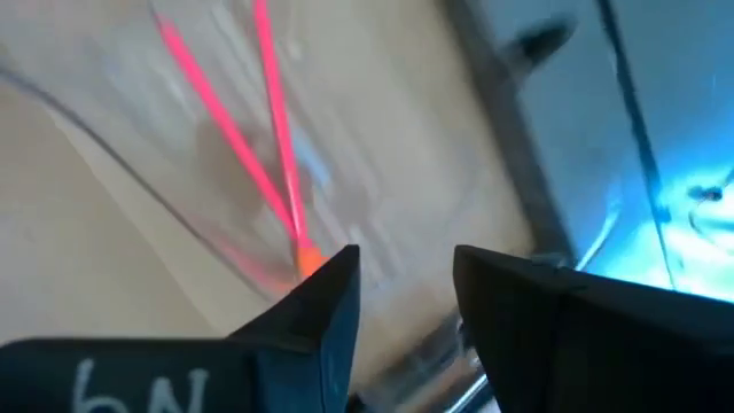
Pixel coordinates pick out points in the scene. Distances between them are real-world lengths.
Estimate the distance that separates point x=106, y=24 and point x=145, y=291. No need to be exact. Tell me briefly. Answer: Close to 15 cm.
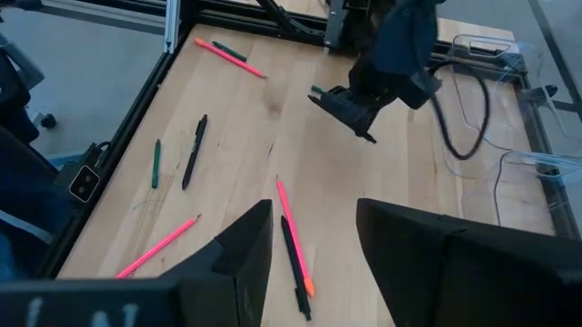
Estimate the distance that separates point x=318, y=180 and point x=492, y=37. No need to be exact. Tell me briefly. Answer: Close to 60 cm.
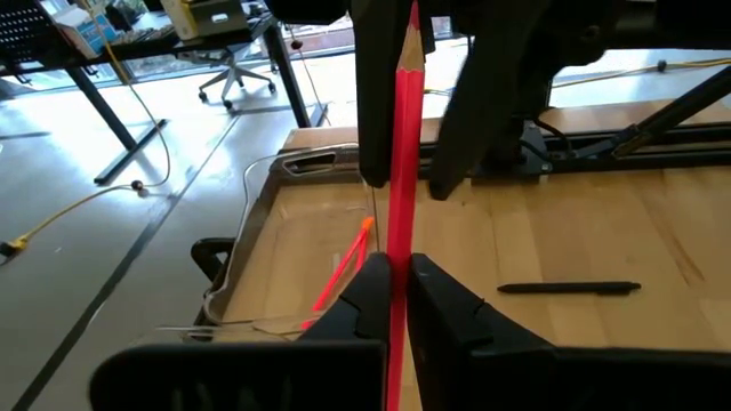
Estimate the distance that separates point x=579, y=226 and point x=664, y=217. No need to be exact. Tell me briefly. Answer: Close to 10 cm.
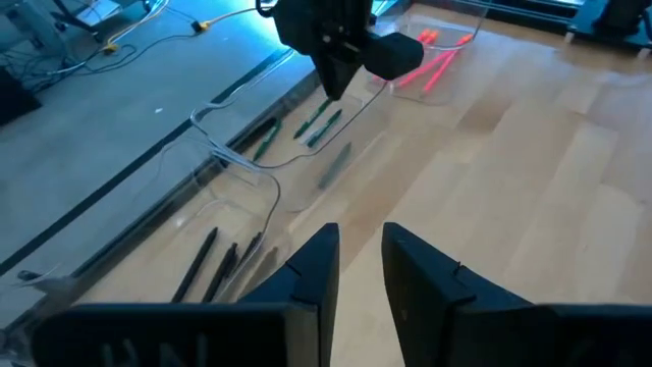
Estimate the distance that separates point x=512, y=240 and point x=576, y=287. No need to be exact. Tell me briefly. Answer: Close to 7 cm.
